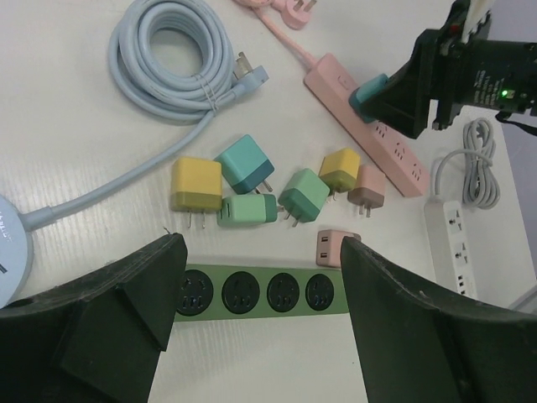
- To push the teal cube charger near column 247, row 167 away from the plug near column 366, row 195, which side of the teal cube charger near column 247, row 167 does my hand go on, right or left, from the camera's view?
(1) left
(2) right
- (2)
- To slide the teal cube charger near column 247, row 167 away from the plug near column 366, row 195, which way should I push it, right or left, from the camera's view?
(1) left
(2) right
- (1)
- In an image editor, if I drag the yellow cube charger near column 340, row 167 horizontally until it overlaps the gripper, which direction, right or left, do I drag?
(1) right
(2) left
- (2)
